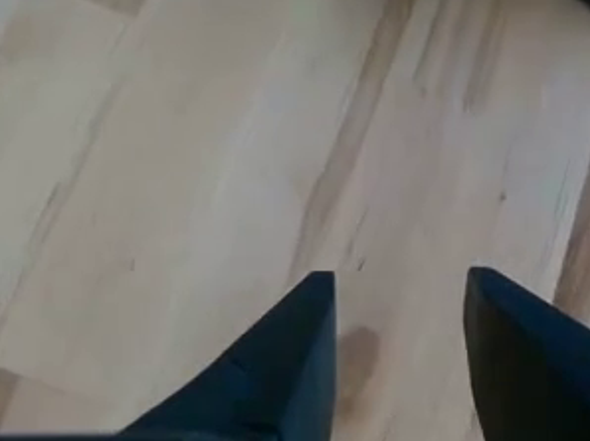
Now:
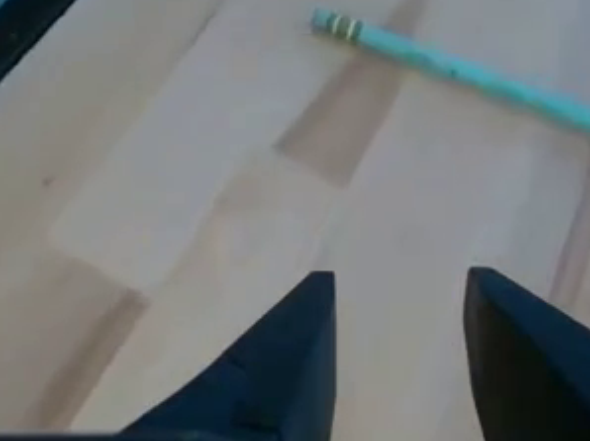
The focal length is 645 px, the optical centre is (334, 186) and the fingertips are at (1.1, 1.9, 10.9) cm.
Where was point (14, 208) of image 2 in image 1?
out of view
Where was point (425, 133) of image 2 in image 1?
out of view
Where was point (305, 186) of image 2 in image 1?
[91, 21]
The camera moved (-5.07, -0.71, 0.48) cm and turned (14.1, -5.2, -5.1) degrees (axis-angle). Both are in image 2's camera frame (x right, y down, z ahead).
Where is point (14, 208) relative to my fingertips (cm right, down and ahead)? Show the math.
Same point in image 1: out of view, so can't triangulate
Estimated depth ~ 21.6 cm
Right of the camera = (x - centre x) * depth / focal length = (14 - 334) * 21.6 / 645 = -10.7 cm
Down from the camera = (y - centre y) * depth / focal length = (208 - 186) * 21.6 / 645 = 0.7 cm
Offset = (right, down, depth) - fingertips = (-10.7, 0.7, 21.6) - (1.1, 1.9, 10.9) = (-11.8, -1.2, 10.7) cm
Would closing now pinch that exact spot? no
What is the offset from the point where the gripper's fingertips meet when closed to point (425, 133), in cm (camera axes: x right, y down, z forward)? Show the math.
Same point in image 1: out of view, so can't triangulate
Estimated depth ~ 25.2 cm
Right of the camera = (x - centre x) * depth / focal length = (425 - 334) * 25.2 / 645 = 3.6 cm
Down from the camera = (y - centre y) * depth / focal length = (133 - 186) * 25.2 / 645 = -2.1 cm
Offset = (right, down, depth) - fingertips = (3.6, -2.1, 25.2) - (1.1, 1.9, 10.9) = (2.5, -4.0, 14.3) cm
Would closing now pinch that exact spot? no
